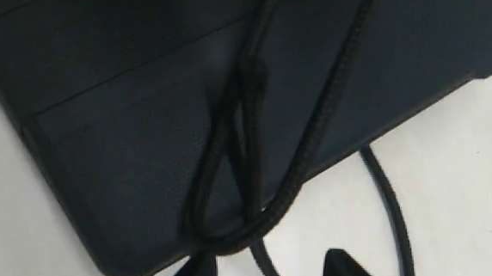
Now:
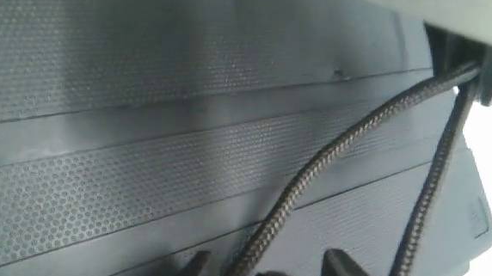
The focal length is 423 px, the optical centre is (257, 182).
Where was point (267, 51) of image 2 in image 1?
out of view
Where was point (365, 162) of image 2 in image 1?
out of view
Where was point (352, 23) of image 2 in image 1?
out of view
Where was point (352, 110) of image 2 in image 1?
out of view
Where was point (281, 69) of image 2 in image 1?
out of view
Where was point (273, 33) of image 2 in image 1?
out of view
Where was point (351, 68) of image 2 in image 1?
out of view
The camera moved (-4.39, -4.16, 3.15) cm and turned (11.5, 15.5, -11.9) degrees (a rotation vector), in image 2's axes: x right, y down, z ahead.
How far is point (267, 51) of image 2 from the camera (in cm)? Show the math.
Same point in image 1: out of view, so can't triangulate
Depth: about 18.0 cm
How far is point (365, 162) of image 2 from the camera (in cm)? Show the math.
Same point in image 1: out of view, so can't triangulate
Depth: about 20.2 cm
